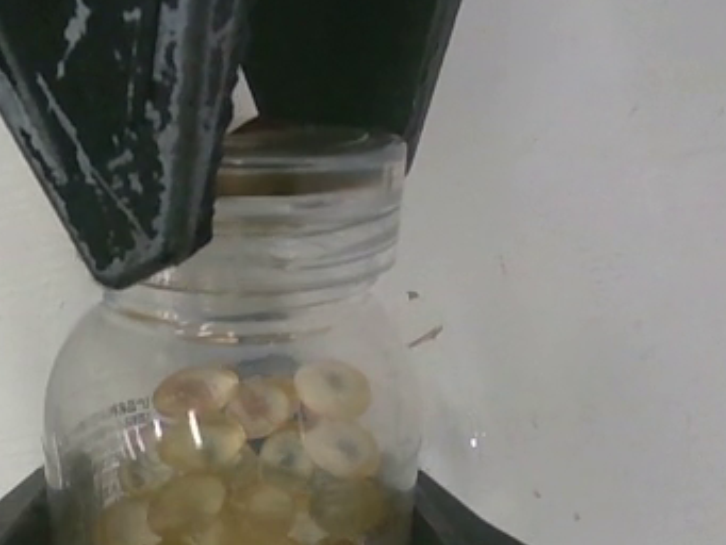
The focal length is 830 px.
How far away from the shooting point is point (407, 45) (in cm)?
10.6

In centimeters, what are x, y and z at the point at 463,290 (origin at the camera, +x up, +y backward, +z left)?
(-0.7, -31.9, -3.6)

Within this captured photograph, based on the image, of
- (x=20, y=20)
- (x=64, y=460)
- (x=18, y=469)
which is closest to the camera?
(x=20, y=20)

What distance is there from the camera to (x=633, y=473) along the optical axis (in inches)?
12.40

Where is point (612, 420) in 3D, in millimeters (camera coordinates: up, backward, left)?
(-56, -318, -91)

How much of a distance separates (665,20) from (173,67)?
32.9cm

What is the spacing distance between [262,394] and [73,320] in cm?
21.8

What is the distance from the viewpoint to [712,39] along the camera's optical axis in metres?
0.362

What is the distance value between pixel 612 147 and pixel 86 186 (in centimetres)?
29.4

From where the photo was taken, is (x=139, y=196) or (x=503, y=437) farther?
(x=503, y=437)

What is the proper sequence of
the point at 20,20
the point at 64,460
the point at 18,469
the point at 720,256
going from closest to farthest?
1. the point at 20,20
2. the point at 64,460
3. the point at 18,469
4. the point at 720,256

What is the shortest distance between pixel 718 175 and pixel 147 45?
0.318 m

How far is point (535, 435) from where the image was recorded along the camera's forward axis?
12.27 inches

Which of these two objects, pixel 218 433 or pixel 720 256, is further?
pixel 720 256

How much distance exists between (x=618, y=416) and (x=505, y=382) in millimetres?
44

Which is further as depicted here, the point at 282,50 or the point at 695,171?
the point at 695,171

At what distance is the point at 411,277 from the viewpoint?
0.317 meters

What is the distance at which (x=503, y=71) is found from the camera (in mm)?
342

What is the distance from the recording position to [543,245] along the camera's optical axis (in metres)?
0.329

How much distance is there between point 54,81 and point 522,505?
0.266 meters

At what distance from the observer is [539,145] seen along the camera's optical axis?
338 millimetres

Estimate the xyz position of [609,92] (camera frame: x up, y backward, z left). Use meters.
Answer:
(0.069, -0.349, -0.094)

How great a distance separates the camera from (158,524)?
0.297 feet
